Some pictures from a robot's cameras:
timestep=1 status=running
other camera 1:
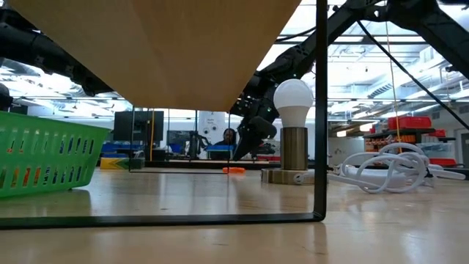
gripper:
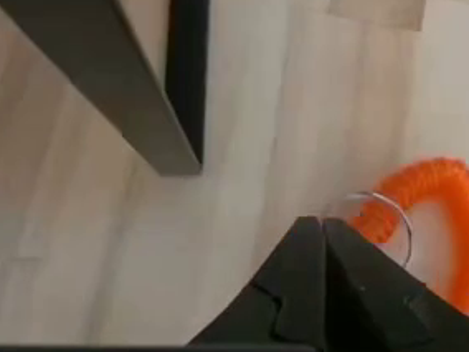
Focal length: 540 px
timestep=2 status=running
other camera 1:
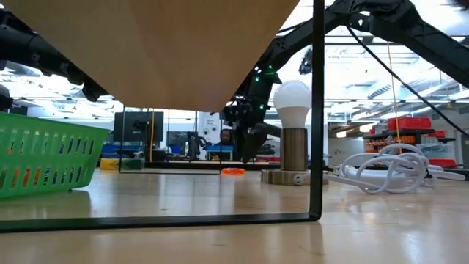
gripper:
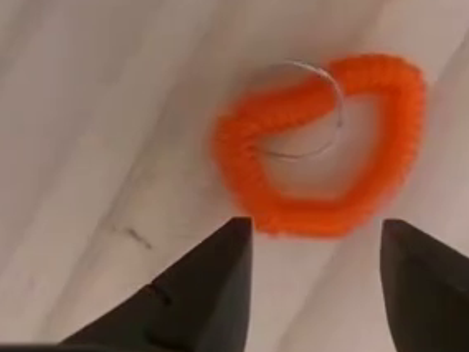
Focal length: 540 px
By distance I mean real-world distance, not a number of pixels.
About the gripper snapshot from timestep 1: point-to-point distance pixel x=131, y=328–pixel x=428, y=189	8.2 cm
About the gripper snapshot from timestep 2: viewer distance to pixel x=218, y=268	8.1 cm
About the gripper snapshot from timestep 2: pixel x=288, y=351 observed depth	14.8 cm
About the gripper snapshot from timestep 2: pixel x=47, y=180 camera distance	12.7 cm
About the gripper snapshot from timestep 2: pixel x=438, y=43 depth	13.2 cm
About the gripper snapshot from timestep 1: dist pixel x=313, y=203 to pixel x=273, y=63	4.0 cm
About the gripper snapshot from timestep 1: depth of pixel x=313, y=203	13.9 cm
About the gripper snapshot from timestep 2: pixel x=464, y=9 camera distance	13.0 cm
